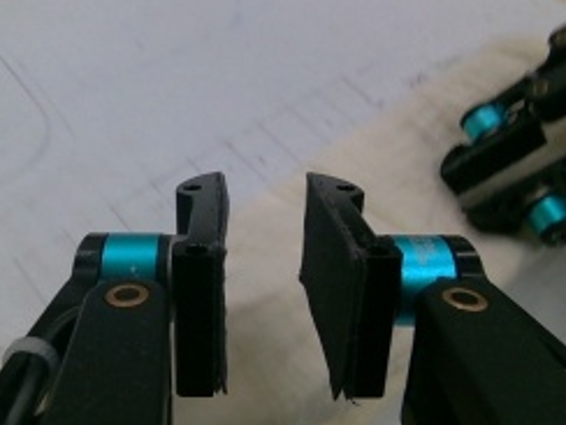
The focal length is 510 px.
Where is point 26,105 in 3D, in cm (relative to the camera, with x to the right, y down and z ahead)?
(-11.0, -4.6, 20.2)

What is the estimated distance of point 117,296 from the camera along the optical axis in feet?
0.222

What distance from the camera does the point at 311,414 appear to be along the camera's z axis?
0.541 ft

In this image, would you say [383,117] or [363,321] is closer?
[363,321]

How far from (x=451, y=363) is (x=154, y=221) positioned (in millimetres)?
142

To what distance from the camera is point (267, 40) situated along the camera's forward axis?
0.869 feet

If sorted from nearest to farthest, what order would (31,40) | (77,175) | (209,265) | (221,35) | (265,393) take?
(209,265), (265,393), (77,175), (31,40), (221,35)

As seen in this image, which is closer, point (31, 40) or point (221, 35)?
point (31, 40)

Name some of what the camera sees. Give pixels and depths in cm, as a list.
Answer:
- cloth [374, 147]: 23.9 cm

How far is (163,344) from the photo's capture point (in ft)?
0.195

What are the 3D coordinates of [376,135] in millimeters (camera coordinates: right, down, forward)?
(43, -36, 244)

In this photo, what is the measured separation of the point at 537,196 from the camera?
7.65 inches

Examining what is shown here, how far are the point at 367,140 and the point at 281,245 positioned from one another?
74 mm

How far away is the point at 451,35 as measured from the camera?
0.306 metres

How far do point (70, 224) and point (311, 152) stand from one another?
10.8cm

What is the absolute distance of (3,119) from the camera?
19.5cm

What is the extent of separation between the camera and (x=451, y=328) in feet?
0.220

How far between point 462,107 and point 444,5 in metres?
0.092
